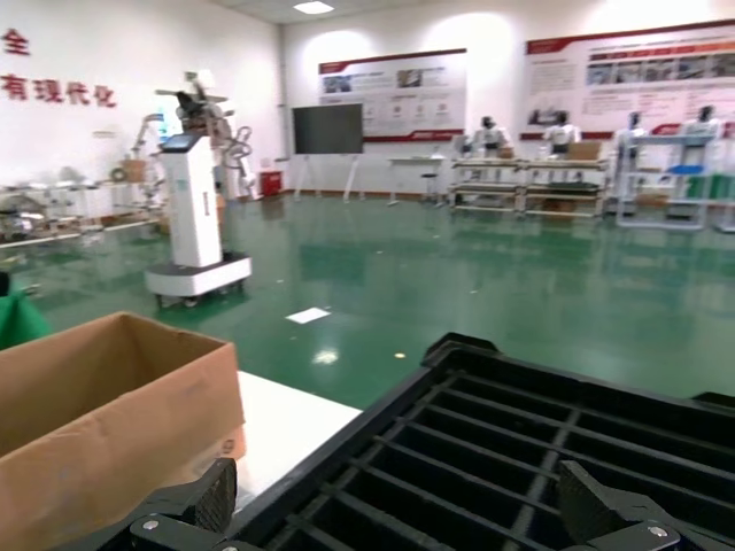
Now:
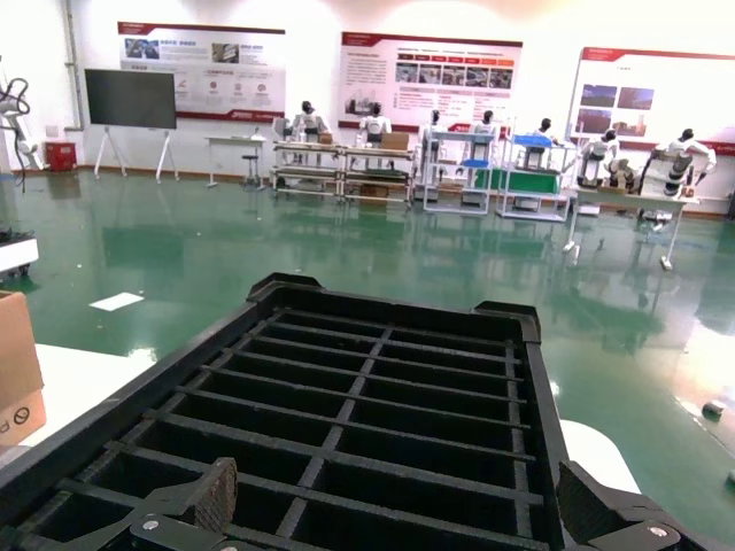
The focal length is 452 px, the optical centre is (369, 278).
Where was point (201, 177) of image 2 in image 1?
[383, 196]
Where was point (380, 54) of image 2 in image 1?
[569, 58]
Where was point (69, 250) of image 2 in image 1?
[273, 266]
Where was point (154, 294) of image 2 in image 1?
[339, 307]
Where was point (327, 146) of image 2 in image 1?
[508, 160]
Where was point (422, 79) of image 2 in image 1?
[618, 79]
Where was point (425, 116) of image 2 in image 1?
[622, 120]
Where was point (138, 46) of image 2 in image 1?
[334, 82]
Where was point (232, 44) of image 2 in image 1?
[416, 69]
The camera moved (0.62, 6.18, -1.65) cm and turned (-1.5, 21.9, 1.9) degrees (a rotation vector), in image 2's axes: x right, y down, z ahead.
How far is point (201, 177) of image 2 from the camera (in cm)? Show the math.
Match in image 1: (383, 196)
Lens distortion: small
With the camera's turn undone = (383, 196) rotated by (1.5, -21.9, -1.9) degrees = (200, 180)
Parallax in y = 180 - 177 = 3 px, too small to triangulate
Estimated depth ~ 696.4 cm
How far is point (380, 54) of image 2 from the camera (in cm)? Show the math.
Match in image 1: (569, 58)
Lens distortion: small
With the camera's turn undone = (569, 58) rotated by (1.5, -21.9, -1.9) degrees = (379, 59)
Parallax in y = 59 - 54 = 5 px, too small to triangulate
Estimated depth ~ 616.4 cm
